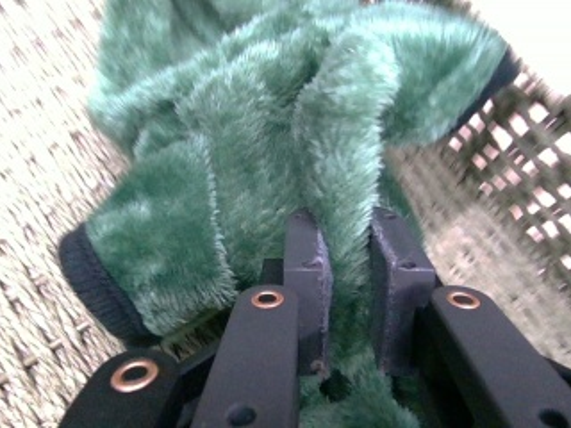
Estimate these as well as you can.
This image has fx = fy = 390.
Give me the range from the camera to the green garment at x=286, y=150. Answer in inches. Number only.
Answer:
3.9
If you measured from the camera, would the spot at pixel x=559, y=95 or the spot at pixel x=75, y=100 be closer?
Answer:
spot at pixel x=559, y=95
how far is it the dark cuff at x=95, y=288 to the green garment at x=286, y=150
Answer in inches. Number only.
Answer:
2.3
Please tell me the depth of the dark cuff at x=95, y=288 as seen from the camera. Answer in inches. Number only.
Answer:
3.9
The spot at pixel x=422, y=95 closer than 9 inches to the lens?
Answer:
yep
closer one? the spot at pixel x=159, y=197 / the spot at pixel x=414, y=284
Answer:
spot at pixel x=414, y=284
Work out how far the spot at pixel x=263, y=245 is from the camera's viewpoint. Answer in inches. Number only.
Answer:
3.9
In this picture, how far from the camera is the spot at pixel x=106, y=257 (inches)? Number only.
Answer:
3.9
